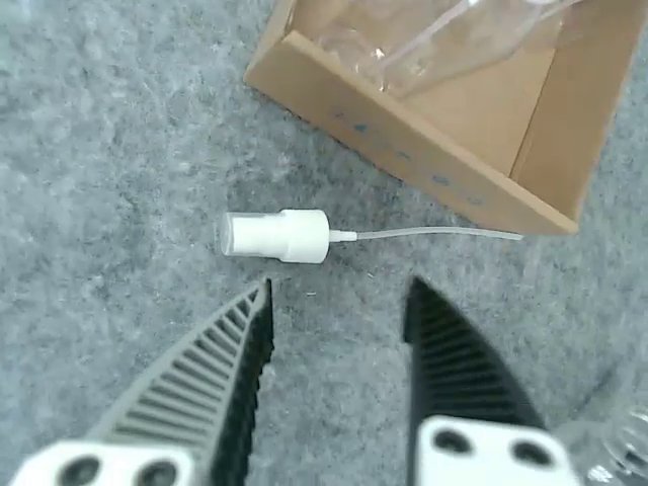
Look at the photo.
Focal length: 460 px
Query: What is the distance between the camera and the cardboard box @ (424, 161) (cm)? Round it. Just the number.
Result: 18
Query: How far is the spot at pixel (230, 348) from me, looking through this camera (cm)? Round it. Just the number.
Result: 10
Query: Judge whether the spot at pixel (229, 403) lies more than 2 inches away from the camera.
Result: Yes
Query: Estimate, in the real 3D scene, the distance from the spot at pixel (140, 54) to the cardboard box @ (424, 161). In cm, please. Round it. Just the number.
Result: 11
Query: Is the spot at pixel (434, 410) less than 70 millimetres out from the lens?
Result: No
